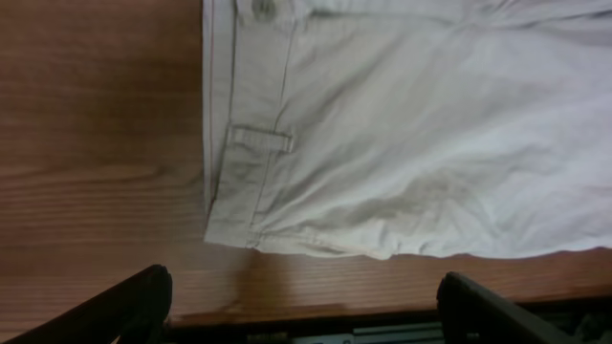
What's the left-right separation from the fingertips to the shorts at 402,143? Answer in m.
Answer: Probably 0.091 meters right.
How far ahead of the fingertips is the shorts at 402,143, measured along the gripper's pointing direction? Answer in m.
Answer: Approximately 0.207 meters.
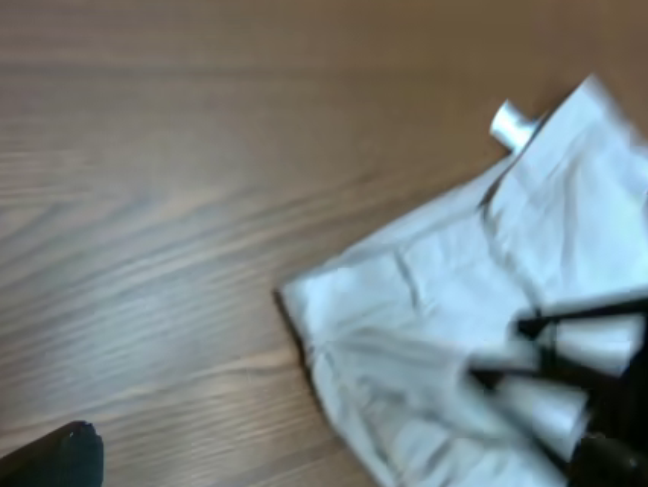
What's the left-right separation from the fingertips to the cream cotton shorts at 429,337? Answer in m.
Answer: Probably 0.075 meters right.
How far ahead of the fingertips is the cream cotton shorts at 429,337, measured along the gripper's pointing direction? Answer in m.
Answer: Approximately 0.276 meters.
